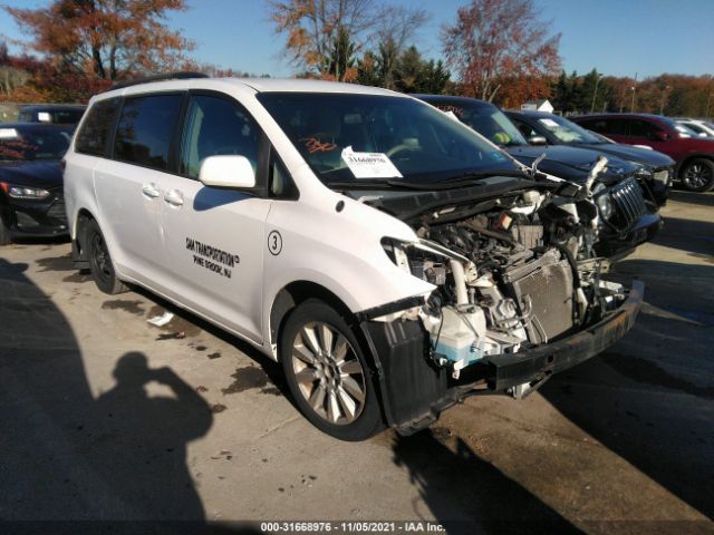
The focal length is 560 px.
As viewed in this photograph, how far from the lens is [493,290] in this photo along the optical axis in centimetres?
294

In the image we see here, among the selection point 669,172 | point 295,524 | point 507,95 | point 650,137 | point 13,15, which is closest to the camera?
point 295,524

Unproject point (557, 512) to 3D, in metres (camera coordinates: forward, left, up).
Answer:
(2.56, -0.92, -1.13)

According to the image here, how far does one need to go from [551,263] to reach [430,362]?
1.10 m

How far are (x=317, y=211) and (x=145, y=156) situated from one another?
2.11m

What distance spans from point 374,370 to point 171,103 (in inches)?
105

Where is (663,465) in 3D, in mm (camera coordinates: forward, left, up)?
(2896, -1597, -1033)

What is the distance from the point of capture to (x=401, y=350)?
8.50 ft

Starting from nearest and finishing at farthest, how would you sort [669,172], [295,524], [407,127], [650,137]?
1. [295,524]
2. [407,127]
3. [669,172]
4. [650,137]

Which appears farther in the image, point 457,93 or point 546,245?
point 457,93

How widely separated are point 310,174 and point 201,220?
38.9 inches

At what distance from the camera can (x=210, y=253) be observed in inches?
142

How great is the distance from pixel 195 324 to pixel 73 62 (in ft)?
87.4

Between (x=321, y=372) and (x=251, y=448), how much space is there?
57 centimetres

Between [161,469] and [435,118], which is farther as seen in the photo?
[435,118]

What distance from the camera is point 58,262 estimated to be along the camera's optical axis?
6883 millimetres

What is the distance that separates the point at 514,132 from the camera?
24.9 ft

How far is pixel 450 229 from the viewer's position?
319 cm

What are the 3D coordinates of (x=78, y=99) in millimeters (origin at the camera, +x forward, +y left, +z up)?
(26719, 13391, 8077)

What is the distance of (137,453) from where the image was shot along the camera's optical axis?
9.94ft

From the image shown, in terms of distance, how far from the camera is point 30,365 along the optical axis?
4.08 metres

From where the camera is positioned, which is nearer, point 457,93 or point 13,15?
point 13,15

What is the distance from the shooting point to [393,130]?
388 centimetres
